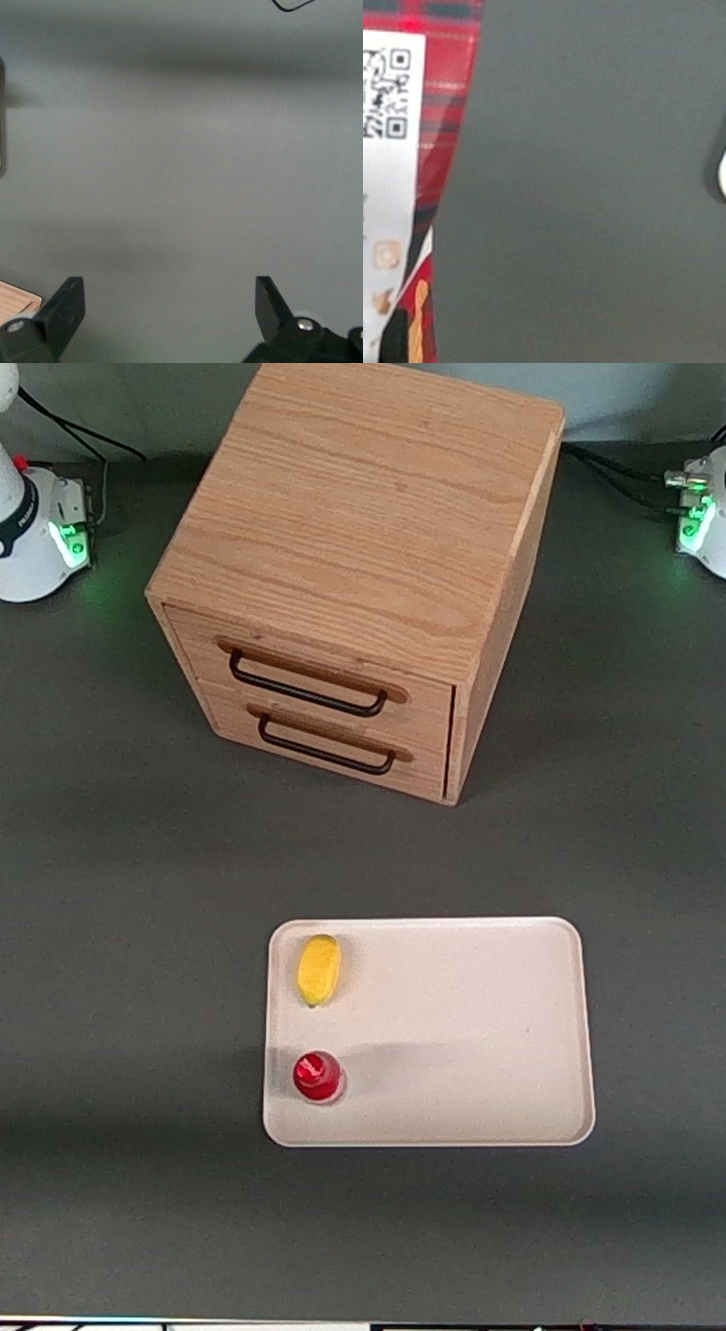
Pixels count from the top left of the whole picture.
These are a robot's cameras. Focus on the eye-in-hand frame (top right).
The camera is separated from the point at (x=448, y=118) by 12 centimeters.
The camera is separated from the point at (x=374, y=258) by 12 centimeters.
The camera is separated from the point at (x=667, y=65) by 64 centimeters.
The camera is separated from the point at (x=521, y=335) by 69 centimeters.
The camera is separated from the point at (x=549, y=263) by 67 centimeters.
